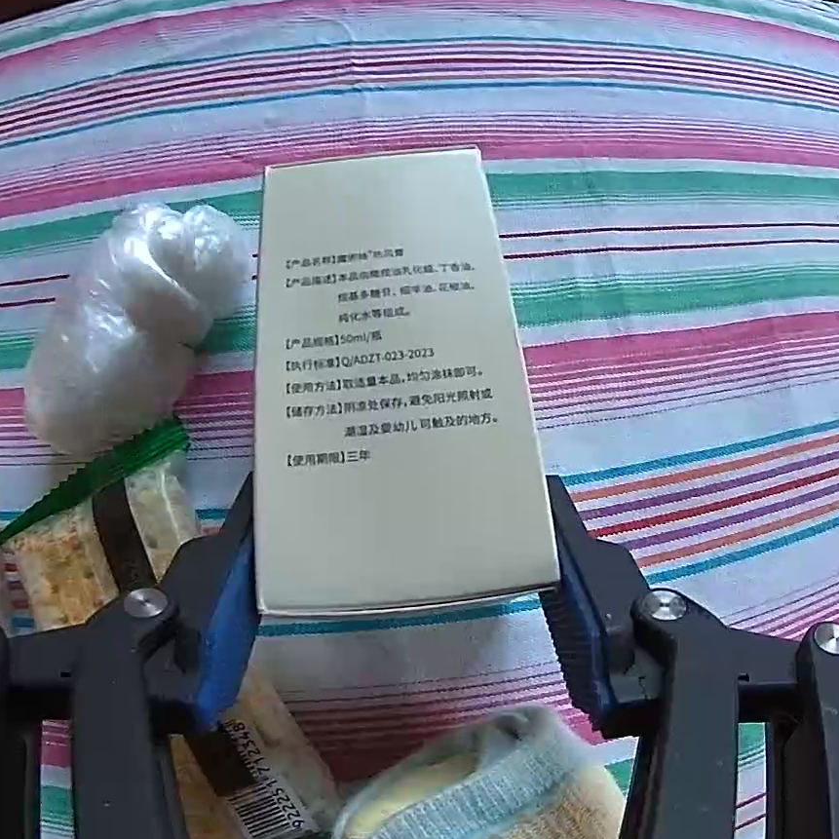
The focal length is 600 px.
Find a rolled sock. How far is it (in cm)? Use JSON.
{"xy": [503, 809], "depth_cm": 7.8}
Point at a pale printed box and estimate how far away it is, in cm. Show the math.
Location: (396, 390)
Edges: (254, 396), (525, 369)
Apparent size = √((525 - 254)² + (396 - 369)²) = 272 px
True size ≈ 4.9 cm
Distance = focal length · true size / apparent size = 600 · 4.9 / 272 = 10.8 cm
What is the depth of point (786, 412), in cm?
15.7
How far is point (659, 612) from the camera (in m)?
0.07
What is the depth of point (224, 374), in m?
0.16
